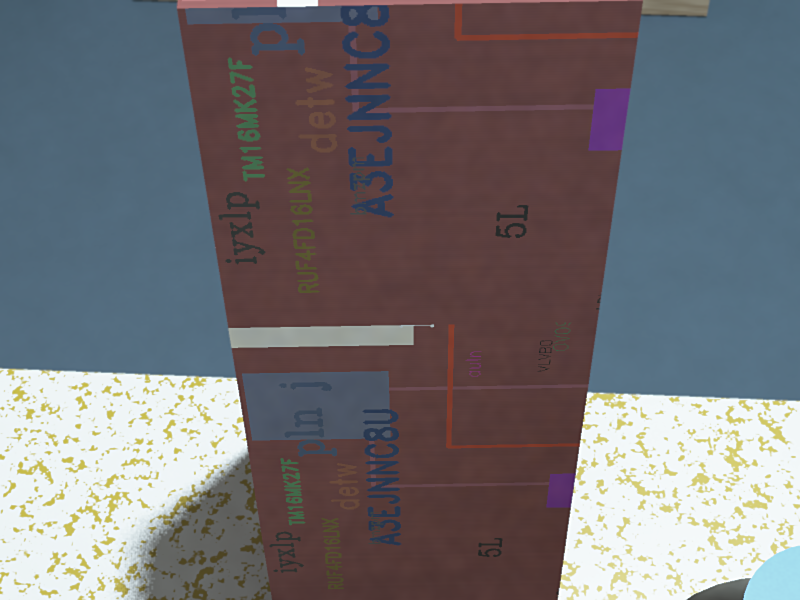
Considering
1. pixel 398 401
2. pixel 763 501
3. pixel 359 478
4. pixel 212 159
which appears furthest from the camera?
pixel 763 501

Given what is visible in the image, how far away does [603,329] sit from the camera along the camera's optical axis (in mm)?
1655

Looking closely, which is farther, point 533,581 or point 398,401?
point 533,581

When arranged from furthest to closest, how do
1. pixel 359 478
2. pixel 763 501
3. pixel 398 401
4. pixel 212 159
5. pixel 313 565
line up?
pixel 763 501 > pixel 313 565 > pixel 359 478 > pixel 398 401 > pixel 212 159

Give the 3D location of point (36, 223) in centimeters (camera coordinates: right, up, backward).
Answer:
(-43.6, 9.2, -177.1)

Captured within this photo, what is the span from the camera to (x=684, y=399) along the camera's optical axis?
1.389 feet

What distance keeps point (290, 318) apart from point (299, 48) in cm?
6.5

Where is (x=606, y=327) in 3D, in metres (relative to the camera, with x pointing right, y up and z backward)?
(0.232, -0.031, -1.656)

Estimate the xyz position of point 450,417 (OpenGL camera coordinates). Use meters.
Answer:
(0.010, -0.024, -0.299)

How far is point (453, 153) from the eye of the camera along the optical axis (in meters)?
0.242

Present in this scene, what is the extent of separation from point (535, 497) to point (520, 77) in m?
0.121

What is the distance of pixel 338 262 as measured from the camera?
26.3 cm

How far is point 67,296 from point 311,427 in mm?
1442

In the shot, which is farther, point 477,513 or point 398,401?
point 477,513

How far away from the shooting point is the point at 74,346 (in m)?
1.648

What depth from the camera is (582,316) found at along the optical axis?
0.902 feet

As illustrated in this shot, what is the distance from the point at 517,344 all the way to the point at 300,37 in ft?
0.276

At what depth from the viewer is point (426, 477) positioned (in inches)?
12.44

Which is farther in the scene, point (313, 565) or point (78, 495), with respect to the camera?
point (78, 495)

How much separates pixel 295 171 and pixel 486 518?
115 millimetres

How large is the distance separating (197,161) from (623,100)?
1.633 m

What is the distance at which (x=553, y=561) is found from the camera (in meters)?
0.344

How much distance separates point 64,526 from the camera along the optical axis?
15.70 inches
